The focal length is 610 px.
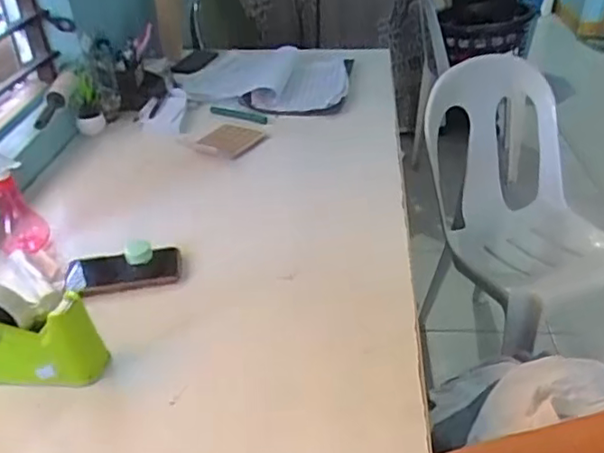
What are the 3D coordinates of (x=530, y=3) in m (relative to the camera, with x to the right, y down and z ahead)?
(0.837, -0.818, 2.192)

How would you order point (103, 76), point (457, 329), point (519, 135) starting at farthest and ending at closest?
point (519, 135)
point (457, 329)
point (103, 76)

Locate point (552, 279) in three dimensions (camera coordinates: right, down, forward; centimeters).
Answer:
(53.0, 11.2, 126.3)

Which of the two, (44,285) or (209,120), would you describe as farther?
(209,120)

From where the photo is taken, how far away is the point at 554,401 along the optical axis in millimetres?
756

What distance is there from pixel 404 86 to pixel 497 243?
2.624 ft

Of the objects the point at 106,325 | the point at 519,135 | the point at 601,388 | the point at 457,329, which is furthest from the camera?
the point at 519,135

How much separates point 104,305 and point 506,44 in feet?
4.973

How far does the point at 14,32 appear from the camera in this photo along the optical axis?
4.794 feet

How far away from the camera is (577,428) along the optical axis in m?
0.439

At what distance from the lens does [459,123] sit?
1365 millimetres

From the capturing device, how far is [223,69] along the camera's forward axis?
1589mm

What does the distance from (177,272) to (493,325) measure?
1067 mm

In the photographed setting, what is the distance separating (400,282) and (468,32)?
97.3cm

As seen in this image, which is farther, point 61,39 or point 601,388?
point 61,39

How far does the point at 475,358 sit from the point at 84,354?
1.291 m

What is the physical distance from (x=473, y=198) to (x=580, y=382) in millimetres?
669

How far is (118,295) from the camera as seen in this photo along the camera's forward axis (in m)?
0.870

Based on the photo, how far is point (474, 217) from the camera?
144.5 centimetres

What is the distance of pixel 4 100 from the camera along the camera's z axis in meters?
1.413

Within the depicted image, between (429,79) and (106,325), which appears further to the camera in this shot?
(429,79)

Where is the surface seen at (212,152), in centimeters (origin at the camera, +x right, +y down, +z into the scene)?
(-17.7, -14.6, 121.8)

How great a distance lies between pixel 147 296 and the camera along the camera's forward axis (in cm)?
88.1
